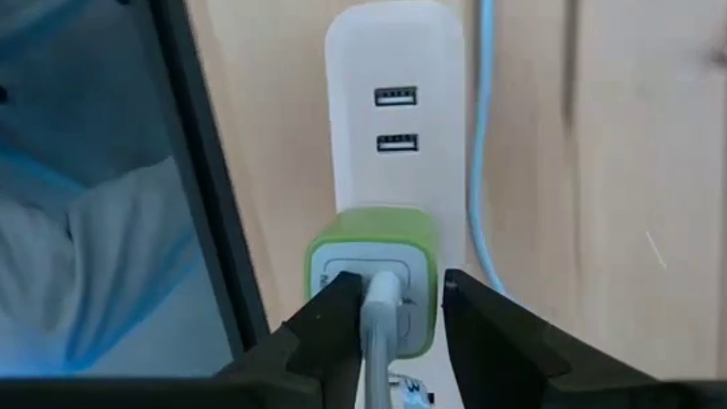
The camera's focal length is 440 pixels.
Between the surface at (176, 341) and the surface at (4, 366), what's closest to the camera?
(1) the surface at (176, 341)
(2) the surface at (4, 366)
2
ok so the surface at (211, 100) and the surface at (51, 279), which one is further away from the camera in this shot
(1) the surface at (211, 100)
(2) the surface at (51, 279)
2
The surface at (328, 349) is how far from the camera?
(1) 3.5 cm
(2) 13.0 cm
(3) 6.8 cm
(4) 25.0 cm
3
